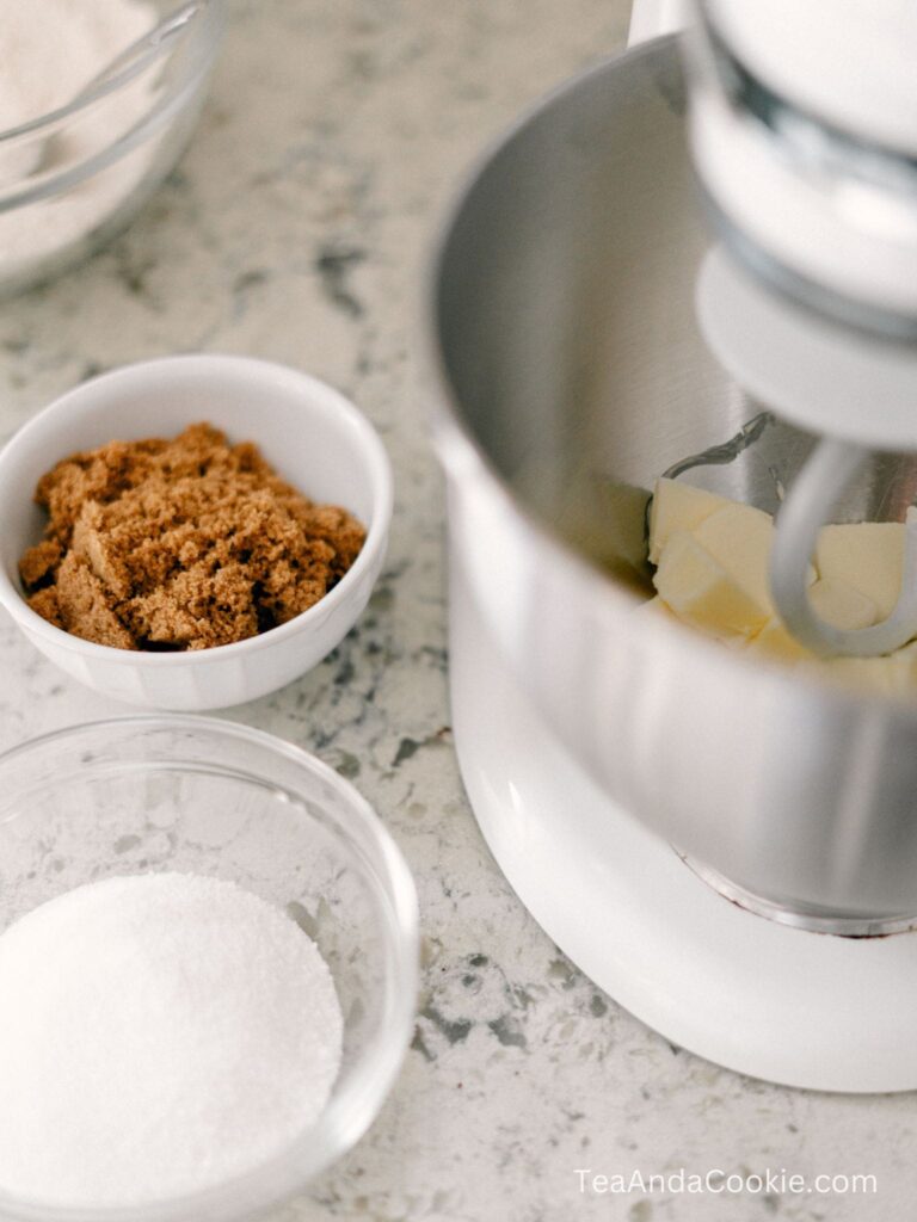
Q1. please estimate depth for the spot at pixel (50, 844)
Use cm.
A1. 64.1 cm or so.

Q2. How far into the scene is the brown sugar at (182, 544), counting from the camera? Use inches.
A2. Depth: 25.2 in.

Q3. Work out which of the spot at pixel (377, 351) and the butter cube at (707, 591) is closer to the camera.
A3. Going with the butter cube at (707, 591).

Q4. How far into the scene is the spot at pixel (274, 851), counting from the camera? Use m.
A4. The camera is 0.639 m from the spot at pixel (274, 851).

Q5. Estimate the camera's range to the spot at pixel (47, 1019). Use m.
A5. Around 0.590 m.

